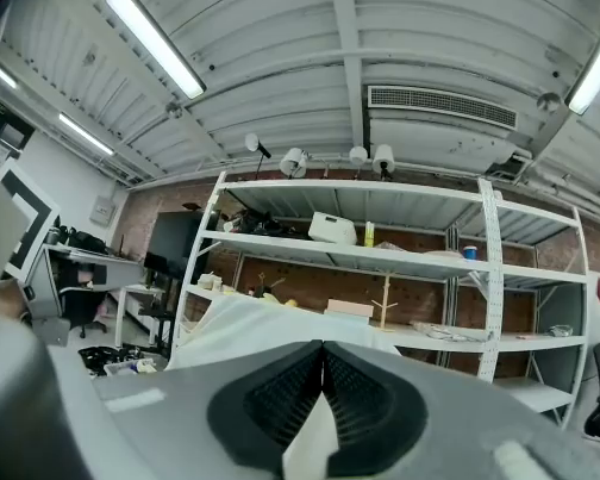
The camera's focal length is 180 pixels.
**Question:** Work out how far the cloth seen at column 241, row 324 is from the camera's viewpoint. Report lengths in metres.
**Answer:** Somewhere near 0.253m.

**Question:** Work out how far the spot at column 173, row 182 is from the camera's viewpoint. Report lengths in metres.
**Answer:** Somewhere near 2.991m.

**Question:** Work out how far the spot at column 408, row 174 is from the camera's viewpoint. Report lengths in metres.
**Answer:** Somewhere near 1.618m.

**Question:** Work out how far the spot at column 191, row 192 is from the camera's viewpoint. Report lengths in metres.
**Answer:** Somewhere near 2.662m.

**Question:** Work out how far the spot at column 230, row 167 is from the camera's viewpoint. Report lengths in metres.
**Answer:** Somewhere near 2.278m.

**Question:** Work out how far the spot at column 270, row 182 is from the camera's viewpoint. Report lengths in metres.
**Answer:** Somewhere near 1.256m.

